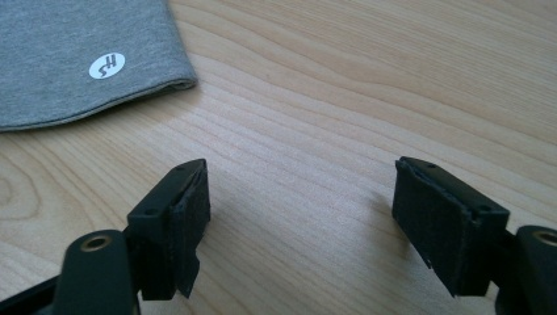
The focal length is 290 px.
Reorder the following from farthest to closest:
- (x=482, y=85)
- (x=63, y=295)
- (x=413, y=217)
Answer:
1. (x=482, y=85)
2. (x=413, y=217)
3. (x=63, y=295)

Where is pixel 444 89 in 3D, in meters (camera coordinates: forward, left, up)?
(0.134, -0.079, 0.032)

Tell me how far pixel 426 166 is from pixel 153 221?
0.242 ft

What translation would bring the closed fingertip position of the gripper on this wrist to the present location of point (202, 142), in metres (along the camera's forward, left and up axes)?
(0.007, 0.040, 0.013)

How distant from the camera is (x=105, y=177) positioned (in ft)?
0.367

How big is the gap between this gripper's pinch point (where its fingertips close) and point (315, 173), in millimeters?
6

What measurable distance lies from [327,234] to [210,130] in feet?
0.211

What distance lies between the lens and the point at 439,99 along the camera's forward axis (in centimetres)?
13.1

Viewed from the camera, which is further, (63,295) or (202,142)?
(202,142)

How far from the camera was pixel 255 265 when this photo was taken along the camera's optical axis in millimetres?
95

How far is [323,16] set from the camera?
164mm

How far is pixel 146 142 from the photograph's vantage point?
12.0 cm

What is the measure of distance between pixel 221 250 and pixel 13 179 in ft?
0.292

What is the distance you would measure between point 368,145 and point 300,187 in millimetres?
35

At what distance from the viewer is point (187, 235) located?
6.8cm

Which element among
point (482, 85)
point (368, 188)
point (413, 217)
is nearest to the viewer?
point (413, 217)

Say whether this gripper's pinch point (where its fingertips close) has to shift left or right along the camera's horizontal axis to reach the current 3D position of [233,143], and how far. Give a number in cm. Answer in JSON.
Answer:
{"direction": "left", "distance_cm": 2.7}

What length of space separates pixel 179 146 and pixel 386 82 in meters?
0.100

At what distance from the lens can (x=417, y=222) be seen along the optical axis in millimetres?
79

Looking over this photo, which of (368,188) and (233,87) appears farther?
(233,87)

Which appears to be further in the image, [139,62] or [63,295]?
[139,62]

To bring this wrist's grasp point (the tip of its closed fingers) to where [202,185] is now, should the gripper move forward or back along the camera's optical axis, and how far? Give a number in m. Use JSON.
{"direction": "back", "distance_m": 0.028}

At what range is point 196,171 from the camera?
0.081 metres

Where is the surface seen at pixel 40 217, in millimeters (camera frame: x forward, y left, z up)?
(104, 87, -22)

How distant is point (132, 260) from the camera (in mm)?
58

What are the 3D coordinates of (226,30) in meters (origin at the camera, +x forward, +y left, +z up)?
(0.158, 0.028, 0.070)

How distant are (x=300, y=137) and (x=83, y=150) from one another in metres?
0.091
